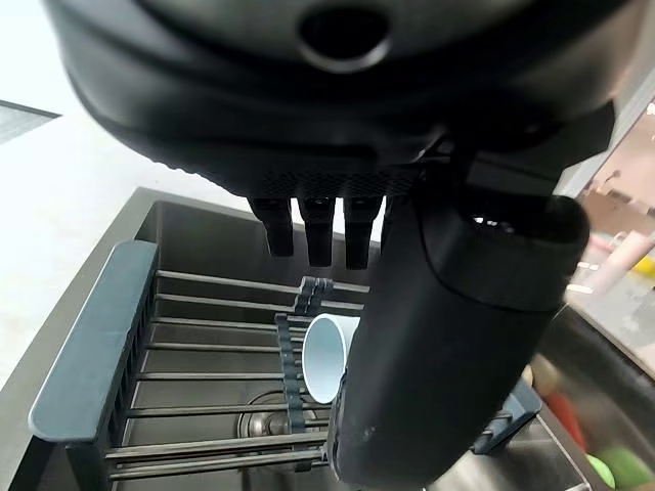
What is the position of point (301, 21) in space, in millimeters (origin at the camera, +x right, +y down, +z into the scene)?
(-6, -33, 43)

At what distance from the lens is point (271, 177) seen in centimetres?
6.8

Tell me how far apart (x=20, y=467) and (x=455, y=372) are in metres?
0.182

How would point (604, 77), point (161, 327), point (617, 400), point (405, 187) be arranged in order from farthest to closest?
point (617, 400) > point (161, 327) > point (405, 187) > point (604, 77)

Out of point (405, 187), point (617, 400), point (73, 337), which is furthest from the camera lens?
point (617, 400)

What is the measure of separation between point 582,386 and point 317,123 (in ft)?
2.153

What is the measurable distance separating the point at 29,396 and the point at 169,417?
0.282 ft

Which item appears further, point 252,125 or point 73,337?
point 73,337

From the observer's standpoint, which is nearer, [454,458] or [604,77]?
[604,77]

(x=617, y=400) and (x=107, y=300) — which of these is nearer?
(x=107, y=300)

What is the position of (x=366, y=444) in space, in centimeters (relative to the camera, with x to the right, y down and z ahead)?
(0.7, 5.2, 8.6)

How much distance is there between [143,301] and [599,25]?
0.713 ft

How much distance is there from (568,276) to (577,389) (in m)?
0.616

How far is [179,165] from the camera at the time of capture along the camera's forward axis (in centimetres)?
6.3

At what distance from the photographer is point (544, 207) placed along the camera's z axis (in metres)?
0.060

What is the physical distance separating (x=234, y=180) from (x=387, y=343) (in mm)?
51

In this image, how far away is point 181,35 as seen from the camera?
4.4 centimetres

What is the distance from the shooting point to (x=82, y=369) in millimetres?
143

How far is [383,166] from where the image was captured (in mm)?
64

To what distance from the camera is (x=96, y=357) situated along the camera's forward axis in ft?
0.489

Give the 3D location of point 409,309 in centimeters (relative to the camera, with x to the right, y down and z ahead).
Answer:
(1.5, 1.1, 6.9)

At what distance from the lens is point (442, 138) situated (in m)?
0.058

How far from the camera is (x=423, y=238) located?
6.4 cm
